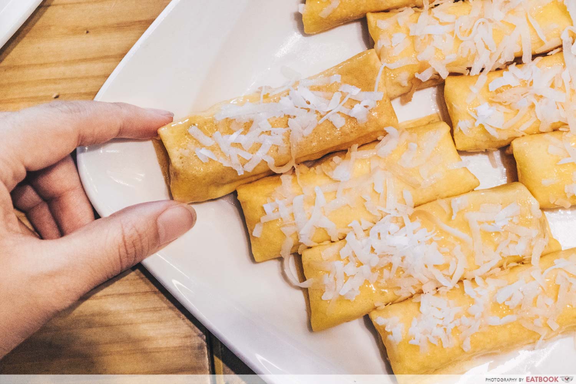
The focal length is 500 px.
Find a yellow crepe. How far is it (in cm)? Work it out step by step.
Location: (422, 248)
Edge pixels: (308, 291), (540, 212)
Size in pixels = √((540 − 308)² + (291 − 212)²) = 245 px
Physical size ≈ 10.0 cm
Depth = focal length × physical size / size in pixels = 500 × 10.0 / 245 = 20.4 cm
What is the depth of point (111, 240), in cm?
17.4
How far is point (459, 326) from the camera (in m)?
0.200
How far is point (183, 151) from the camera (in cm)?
19.9
